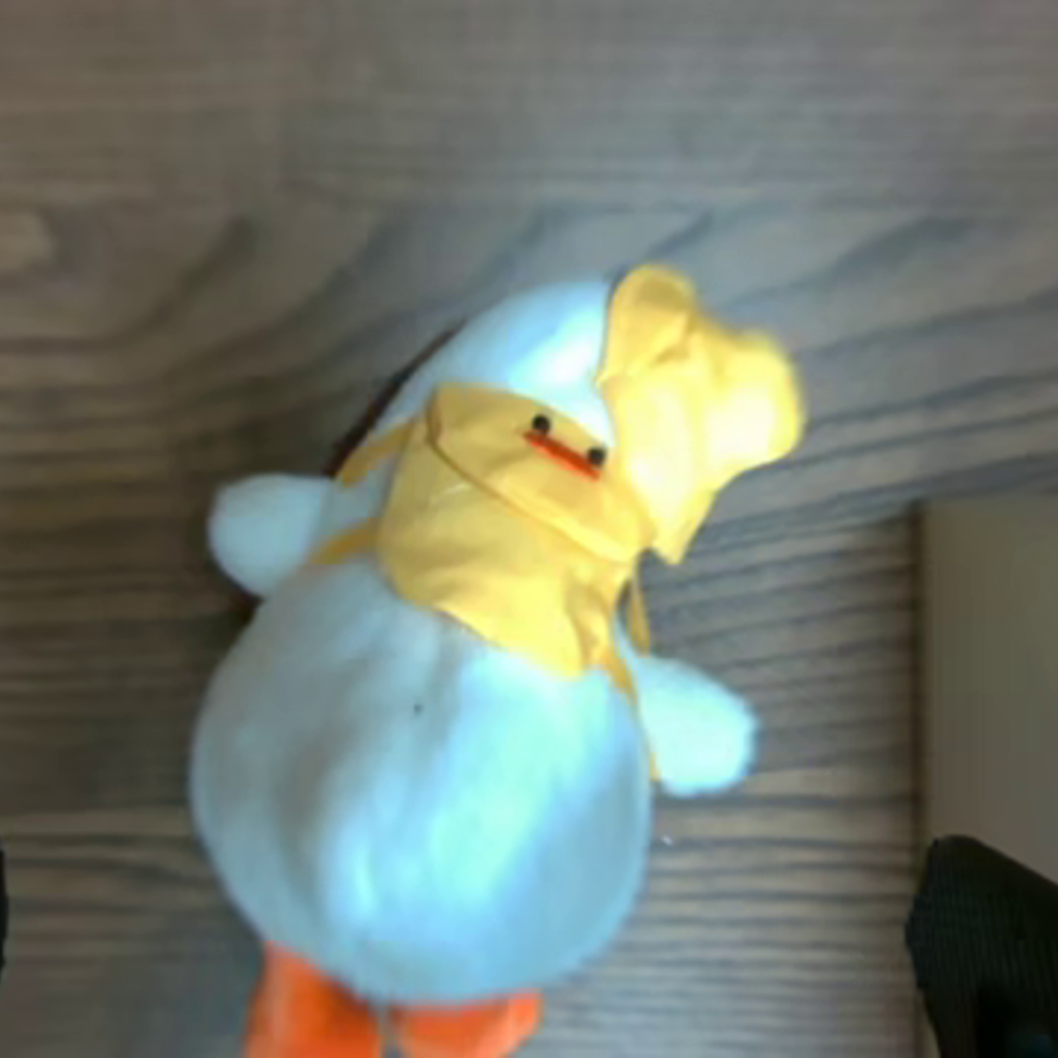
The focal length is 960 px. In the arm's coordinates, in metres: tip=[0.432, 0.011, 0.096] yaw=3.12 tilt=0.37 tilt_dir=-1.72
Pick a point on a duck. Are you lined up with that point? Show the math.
Duck: at (451, 730)
Going straight down, the gripper lands at: (446, 759)
Offset right in the picture ≈ 0.001 m
Offset up in the picture ≈ 0.003 m
Picture right, in the arm's axes = (cos(yaw), sin(yaw)) = (cos(3.12), sin(3.12)) = (-1.000, 0.022)
Picture up, in the arm's axes = (-sin(yaw), cos(yaw)) = (-0.022, -1.000)
Move = offset right × picture right + offset up × picture up = 0.001 × (-1.000, 0.022) + 0.003 × (-0.022, -1.000) = (-0.001, -0.003) m
Goal = tip + move = (0.432, 0.011) + (-0.001, -0.003) = (0.431, 0.008) m
Distance to move = √((-0.001)² + (-0.003)²) = 0.003 m
Lined up (within 0.02 m)? 0.003 < 0.02, so yes
